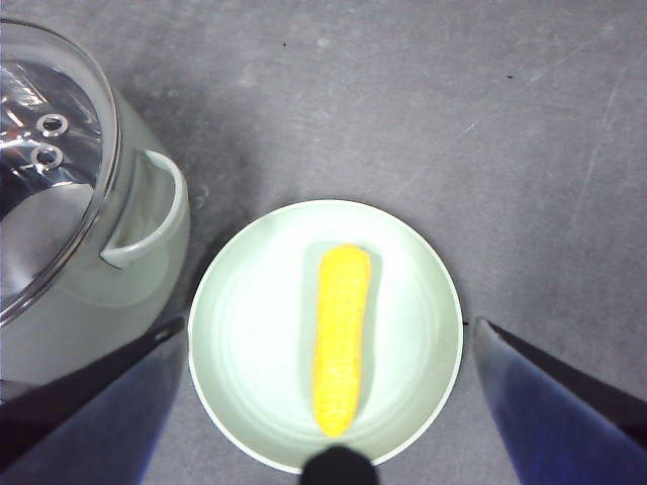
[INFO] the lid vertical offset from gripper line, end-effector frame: 0.8 inches up
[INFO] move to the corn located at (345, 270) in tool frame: 0.4 inches right, 2.7 inches down, 7.5 inches forward
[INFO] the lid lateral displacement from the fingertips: 8.3 inches left
